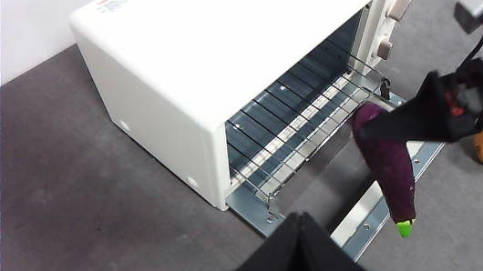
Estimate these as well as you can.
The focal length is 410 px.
- If the end effector travels 50 cm straight along where it's pointed, does it stop short of the oven located at [245, 43]?
- Nope.
- Estimate how much forward motion is left before the fingertips come level with the eggplant located at [387, 162]. I need it in cm. A rough figure will do.
- Around 26 cm.
- how much to move the arm left or right and up or down so it lines up with the oven located at [245, 43]
I need it in cm. A rough figure will do.
- Left by 5 cm; up by 2 cm.
- Left/right offset of the eggplant located at [387, 162] with respect to the end effector, in cm? A rough figure will do.
- Right by 8 cm.
